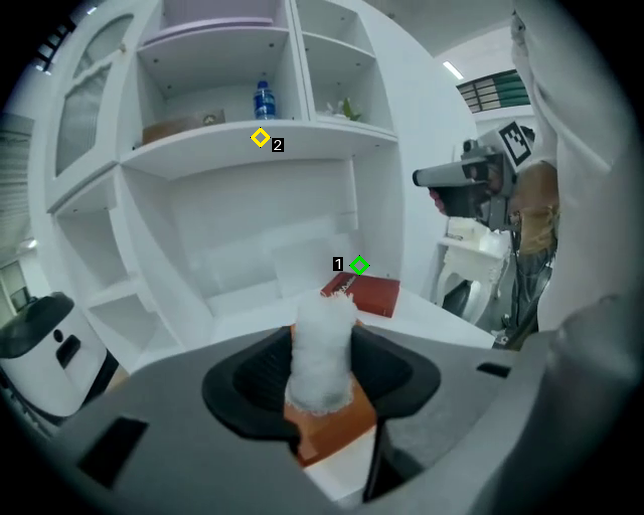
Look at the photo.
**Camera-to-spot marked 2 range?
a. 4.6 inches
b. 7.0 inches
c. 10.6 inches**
c

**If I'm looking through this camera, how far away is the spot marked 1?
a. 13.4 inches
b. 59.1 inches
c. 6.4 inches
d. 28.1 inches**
d

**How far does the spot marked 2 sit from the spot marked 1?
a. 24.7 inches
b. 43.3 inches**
a

